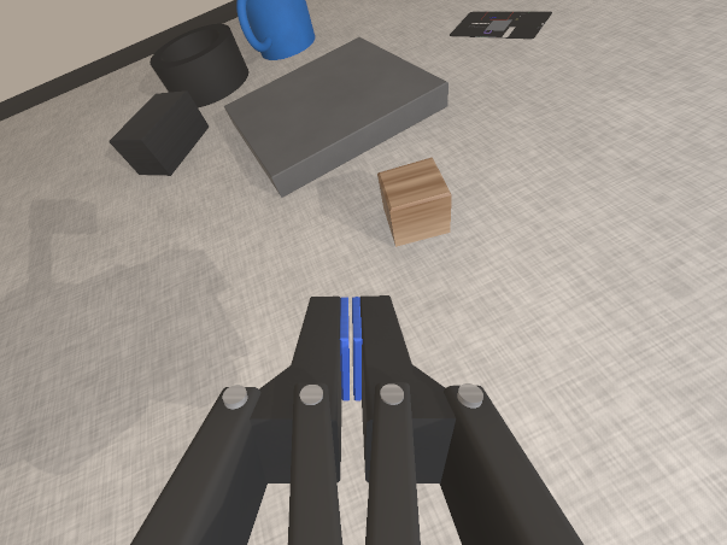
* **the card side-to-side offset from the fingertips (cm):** 15.9 to the right
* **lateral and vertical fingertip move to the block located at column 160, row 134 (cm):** 17.9 to the left, 1.5 up
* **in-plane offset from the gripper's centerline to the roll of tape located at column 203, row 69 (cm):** 16.4 to the left, 6.9 up
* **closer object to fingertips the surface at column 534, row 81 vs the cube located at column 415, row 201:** cube located at column 415, row 201
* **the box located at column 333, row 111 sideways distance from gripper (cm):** 1.3 to the left
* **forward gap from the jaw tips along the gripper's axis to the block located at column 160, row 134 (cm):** 25.8
